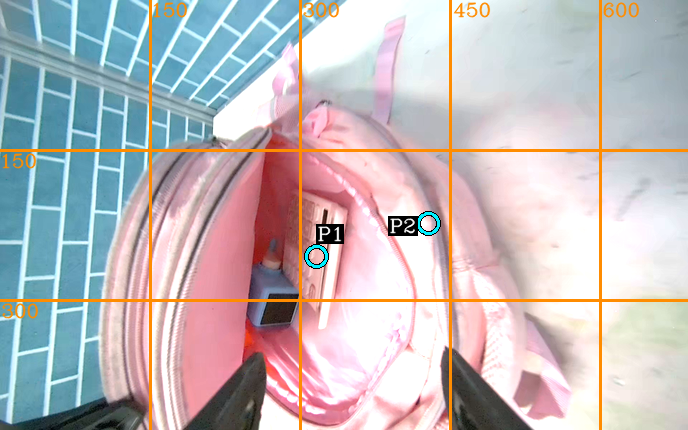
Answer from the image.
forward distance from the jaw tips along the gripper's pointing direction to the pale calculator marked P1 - 0.103m
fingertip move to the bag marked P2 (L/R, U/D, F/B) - 0.047m to the right; 0.025m up; 0.064m forward
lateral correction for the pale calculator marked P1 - 0.025m to the left
